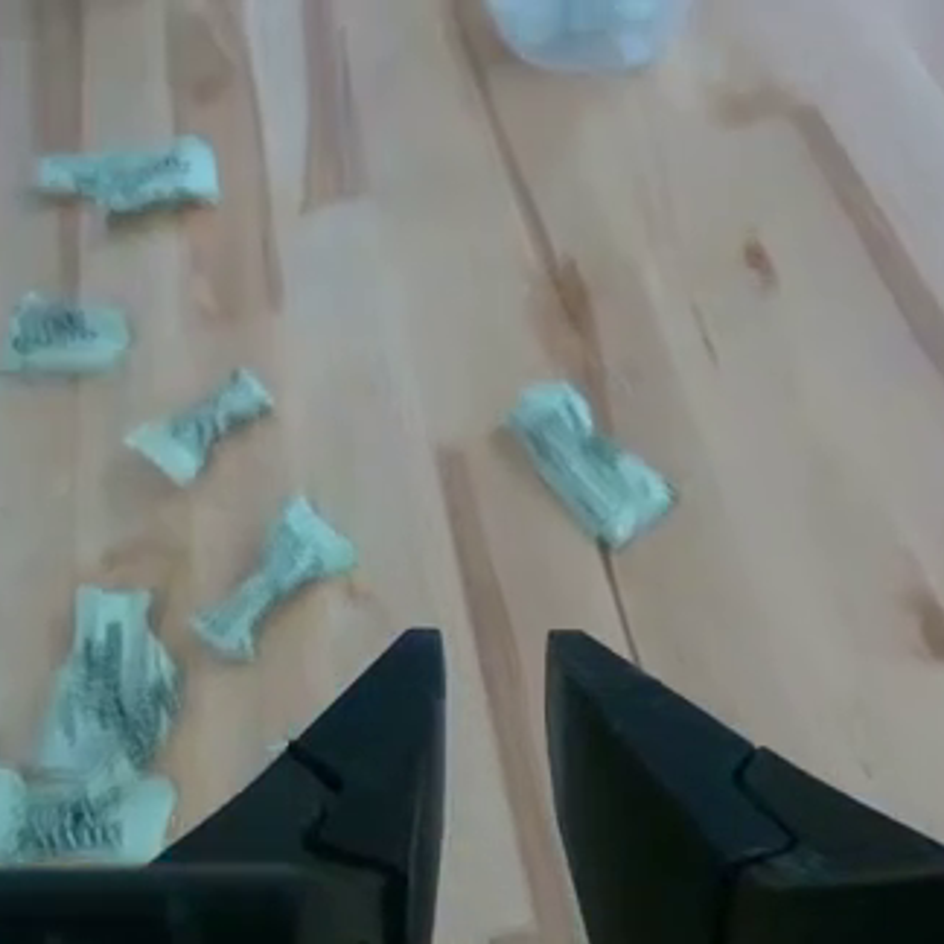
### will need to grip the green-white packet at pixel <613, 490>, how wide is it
Around 1.0 inches.

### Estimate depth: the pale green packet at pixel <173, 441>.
Around 13.1 inches.

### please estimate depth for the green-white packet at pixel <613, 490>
Around 11.8 inches.

